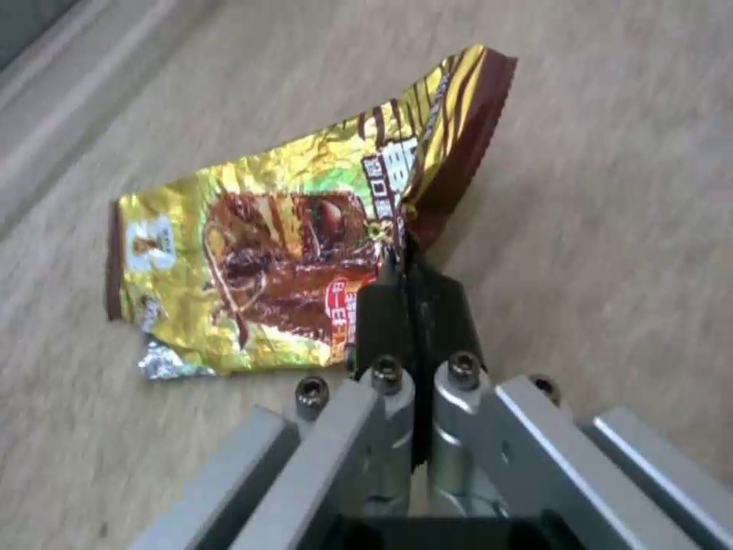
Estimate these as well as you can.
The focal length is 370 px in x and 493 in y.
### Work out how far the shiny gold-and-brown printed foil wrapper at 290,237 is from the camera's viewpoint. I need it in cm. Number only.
16.6

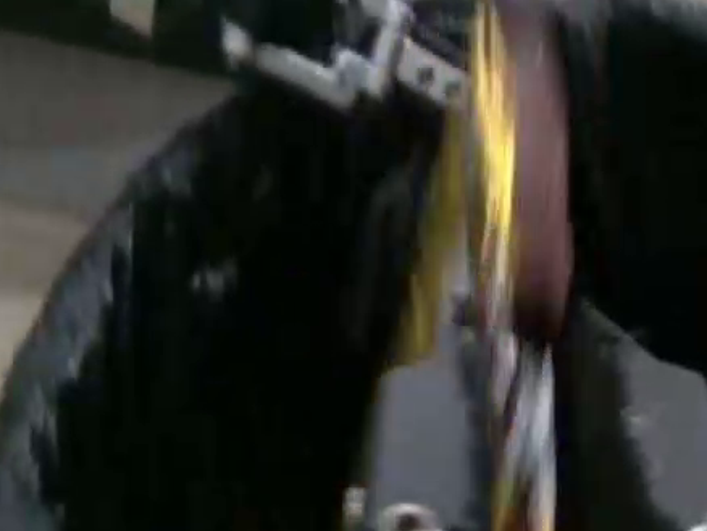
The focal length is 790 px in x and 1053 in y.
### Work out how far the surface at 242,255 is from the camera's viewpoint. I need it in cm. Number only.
27.5

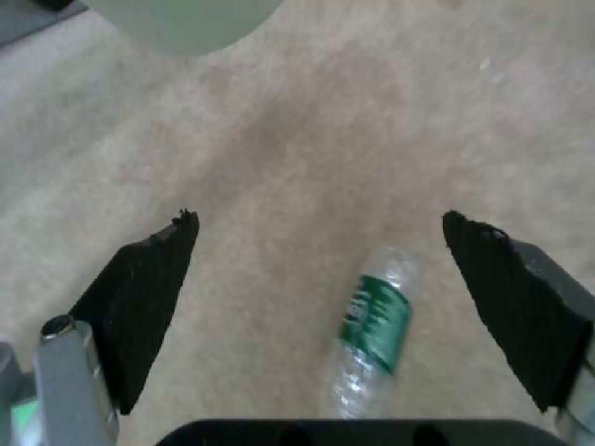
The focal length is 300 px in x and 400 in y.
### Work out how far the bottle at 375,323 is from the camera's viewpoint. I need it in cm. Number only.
27.8

